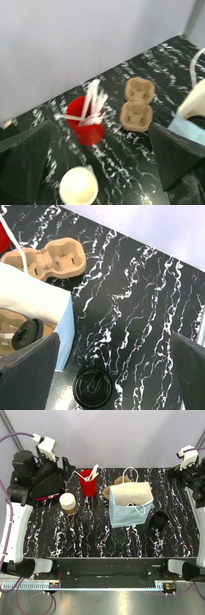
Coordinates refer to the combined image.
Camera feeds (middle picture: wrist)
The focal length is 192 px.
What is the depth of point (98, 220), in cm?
65.2
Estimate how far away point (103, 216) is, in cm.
62.7
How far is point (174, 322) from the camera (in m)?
0.592
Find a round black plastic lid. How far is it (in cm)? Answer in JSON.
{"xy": [92, 387], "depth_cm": 43.2}
